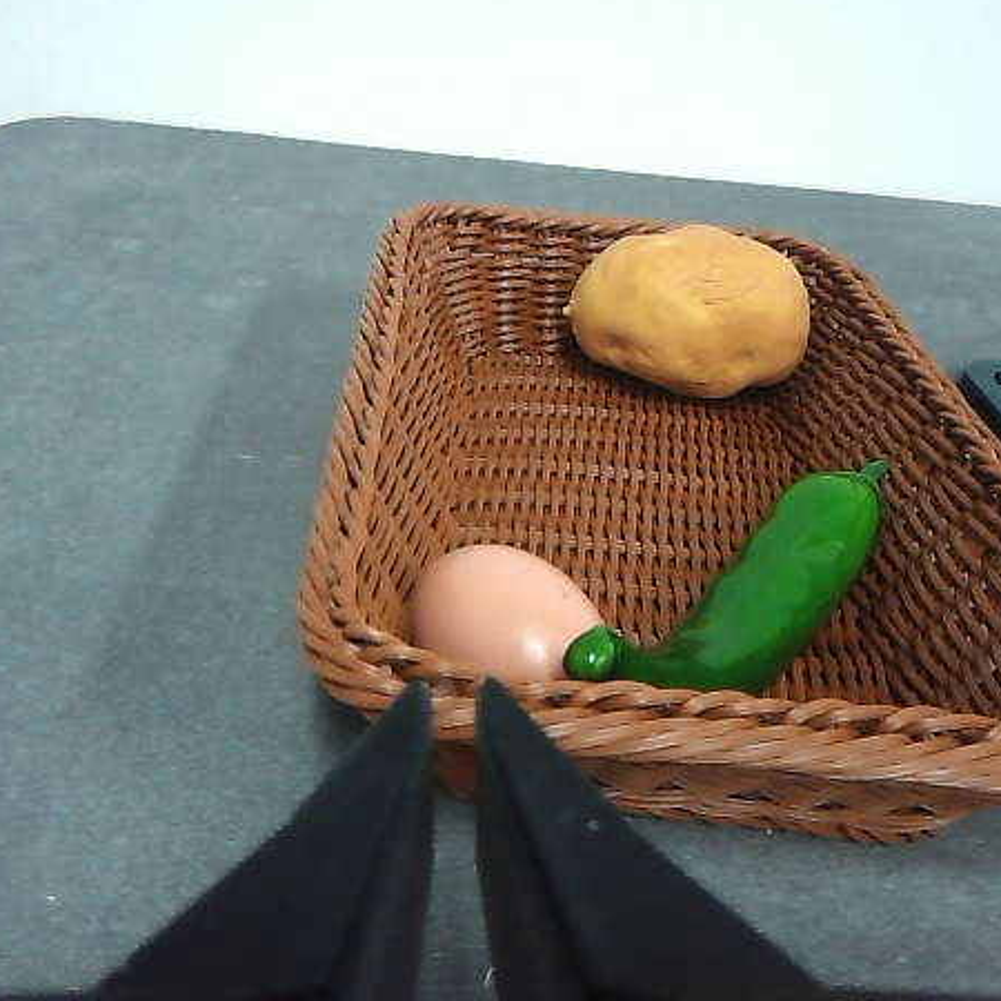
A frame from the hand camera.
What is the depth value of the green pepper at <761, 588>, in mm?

About 279 millimetres.

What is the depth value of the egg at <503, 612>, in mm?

About 244 millimetres.

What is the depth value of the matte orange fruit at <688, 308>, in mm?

About 379 millimetres.

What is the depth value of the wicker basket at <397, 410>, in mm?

About 306 millimetres.

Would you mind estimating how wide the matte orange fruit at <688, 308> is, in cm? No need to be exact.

My estimate is 9 centimetres.

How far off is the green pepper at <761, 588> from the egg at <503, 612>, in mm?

The distance is about 81 millimetres.

